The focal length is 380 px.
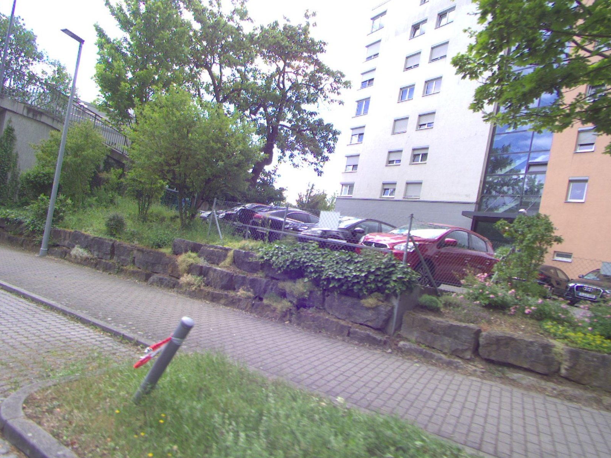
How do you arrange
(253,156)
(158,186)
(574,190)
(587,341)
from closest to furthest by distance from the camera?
(587,341), (253,156), (158,186), (574,190)

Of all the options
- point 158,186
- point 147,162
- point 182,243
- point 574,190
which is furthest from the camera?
point 574,190

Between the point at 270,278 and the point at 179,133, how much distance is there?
5676 mm

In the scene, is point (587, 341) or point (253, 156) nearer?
point (587, 341)

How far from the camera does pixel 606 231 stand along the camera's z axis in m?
20.0

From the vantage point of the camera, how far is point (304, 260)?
21.8 feet

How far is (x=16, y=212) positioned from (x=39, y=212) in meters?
2.18

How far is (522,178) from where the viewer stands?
89.3 feet

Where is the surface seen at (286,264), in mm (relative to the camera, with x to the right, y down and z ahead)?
(-352, 619, 6797)

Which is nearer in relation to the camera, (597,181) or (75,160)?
(75,160)

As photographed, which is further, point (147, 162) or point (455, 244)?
point (147, 162)

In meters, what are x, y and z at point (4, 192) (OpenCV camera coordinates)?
(-12.74, -1.49, 15.54)

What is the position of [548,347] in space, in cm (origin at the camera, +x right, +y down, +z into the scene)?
(302, 142, 477)

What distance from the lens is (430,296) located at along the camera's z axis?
5.92 metres

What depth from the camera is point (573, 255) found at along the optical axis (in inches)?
828

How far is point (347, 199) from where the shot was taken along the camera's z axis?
36.9 meters

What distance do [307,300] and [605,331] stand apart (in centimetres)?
420

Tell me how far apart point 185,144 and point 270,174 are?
1738 cm

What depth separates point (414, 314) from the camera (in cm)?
572

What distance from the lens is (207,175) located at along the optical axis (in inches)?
416

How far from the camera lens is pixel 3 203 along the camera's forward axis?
1554 centimetres

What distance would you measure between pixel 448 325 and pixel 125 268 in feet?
24.1

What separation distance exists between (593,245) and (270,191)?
18217 millimetres
